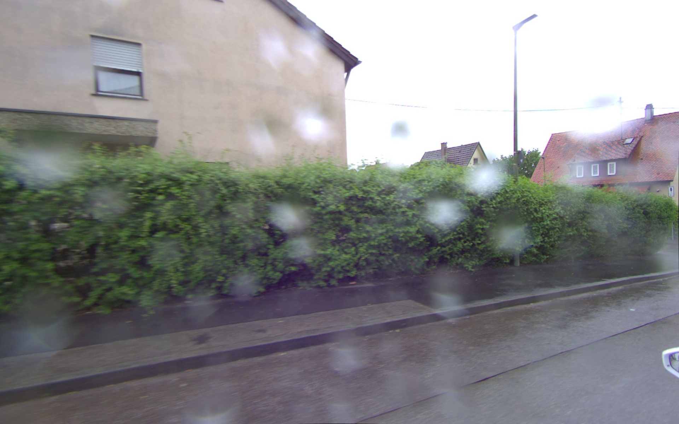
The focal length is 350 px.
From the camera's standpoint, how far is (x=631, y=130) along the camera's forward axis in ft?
95.7

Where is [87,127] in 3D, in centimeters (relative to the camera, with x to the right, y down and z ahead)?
(-489, -160, 668)

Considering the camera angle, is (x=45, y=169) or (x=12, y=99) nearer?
(x=45, y=169)

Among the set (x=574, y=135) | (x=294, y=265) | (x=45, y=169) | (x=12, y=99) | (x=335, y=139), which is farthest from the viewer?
(x=574, y=135)

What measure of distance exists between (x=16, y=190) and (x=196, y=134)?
526 cm

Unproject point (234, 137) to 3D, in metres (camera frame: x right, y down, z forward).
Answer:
(-2.95, -2.02, 9.55)

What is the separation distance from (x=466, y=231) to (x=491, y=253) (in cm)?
93

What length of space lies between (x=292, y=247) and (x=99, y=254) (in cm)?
269

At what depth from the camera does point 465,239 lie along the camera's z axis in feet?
27.7

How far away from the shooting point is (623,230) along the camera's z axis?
12192mm

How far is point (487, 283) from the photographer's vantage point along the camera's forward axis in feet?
28.1

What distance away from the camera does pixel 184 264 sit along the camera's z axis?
16.5ft

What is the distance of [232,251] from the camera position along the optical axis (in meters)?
5.37

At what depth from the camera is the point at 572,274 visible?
10.6 meters

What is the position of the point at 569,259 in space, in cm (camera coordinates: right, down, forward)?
(692, 130, 1056)

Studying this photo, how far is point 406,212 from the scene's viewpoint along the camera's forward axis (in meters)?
6.96

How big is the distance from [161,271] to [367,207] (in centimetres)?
357

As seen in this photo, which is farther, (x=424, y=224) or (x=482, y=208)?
(x=482, y=208)

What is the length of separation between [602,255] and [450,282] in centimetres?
697

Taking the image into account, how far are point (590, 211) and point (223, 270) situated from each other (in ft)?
35.3

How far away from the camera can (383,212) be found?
22.2 feet

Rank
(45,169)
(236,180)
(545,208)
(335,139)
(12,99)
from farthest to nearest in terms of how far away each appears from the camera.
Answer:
(335,139) → (545,208) → (12,99) → (236,180) → (45,169)
